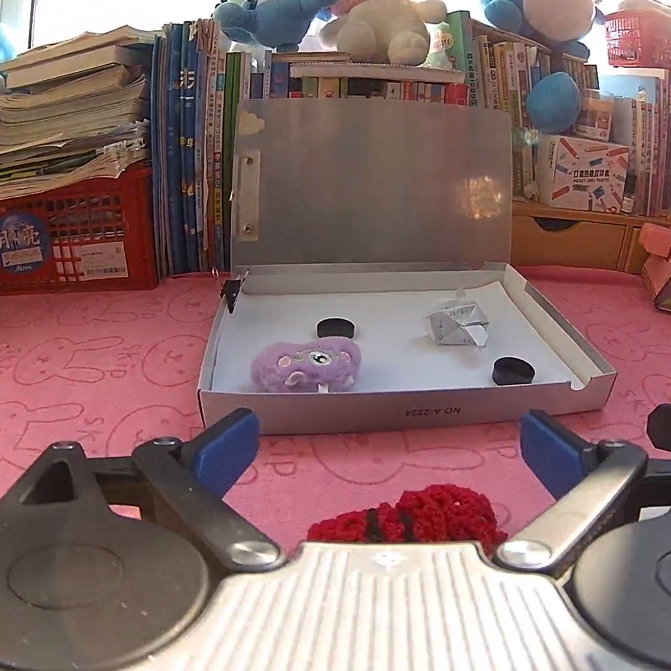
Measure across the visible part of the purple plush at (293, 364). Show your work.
Physical span ≈ 7.6 cm
Endpoints: (250, 366), (359, 363)
Span in pixels = √((359 - 250)² + (366 - 363)²) = 109 px
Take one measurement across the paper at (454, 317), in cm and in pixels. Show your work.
Physical span ≈ 5.3 cm
Endpoints: (427, 315), (487, 320)
Span in pixels = √((487 - 427)² + (320 - 315)²) = 60 px
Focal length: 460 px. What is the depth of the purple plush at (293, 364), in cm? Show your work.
Depth = focal length × physical span / span in pixels = 460 × 7.6 / 109 = 32.1 cm
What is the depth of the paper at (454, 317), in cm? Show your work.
Depth = focal length × physical span / span in pixels = 460 × 5.3 / 60 = 40.6 cm
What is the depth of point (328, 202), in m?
0.490
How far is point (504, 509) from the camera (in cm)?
24.1
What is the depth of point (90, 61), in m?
0.345
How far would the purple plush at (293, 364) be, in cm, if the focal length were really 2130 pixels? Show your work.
Depth = focal length × physical span / span in pixels = 2130 × 7.6 / 109 = 148.5 cm
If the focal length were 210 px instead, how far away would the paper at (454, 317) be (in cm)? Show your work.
Depth = focal length × physical span / span in pixels = 210 × 5.3 / 60 = 18.6 cm
